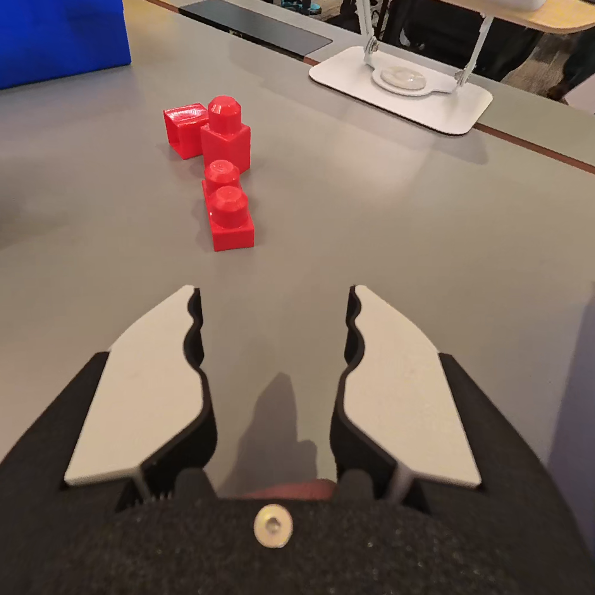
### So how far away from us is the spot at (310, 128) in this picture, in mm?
364

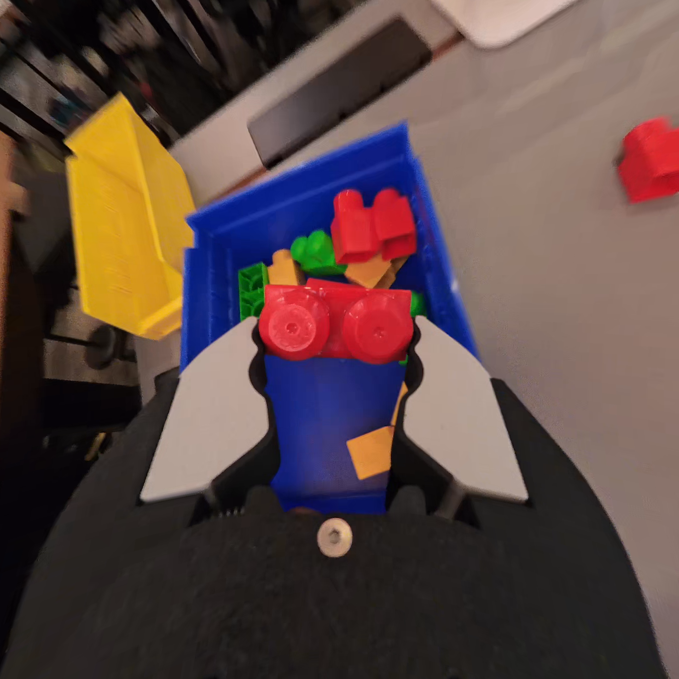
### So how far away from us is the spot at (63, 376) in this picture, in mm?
1569

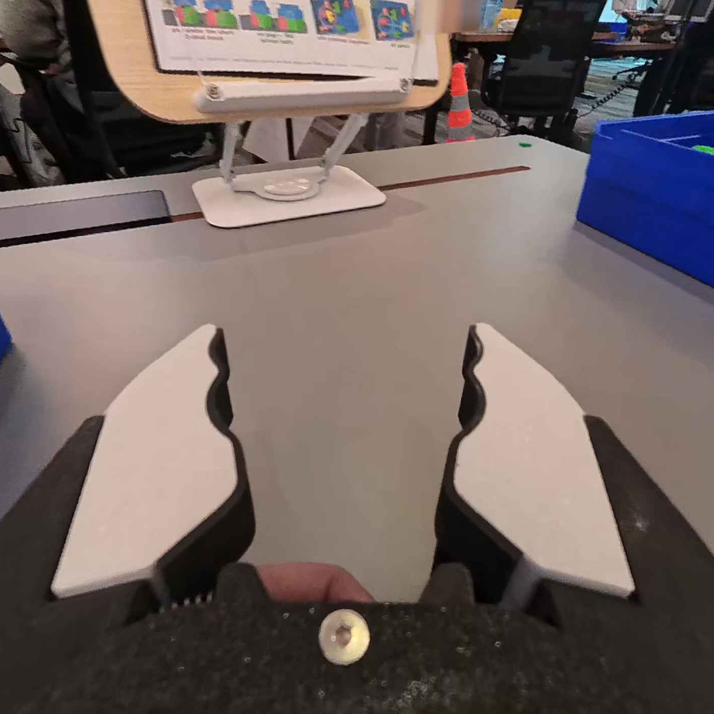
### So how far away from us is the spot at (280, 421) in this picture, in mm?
251

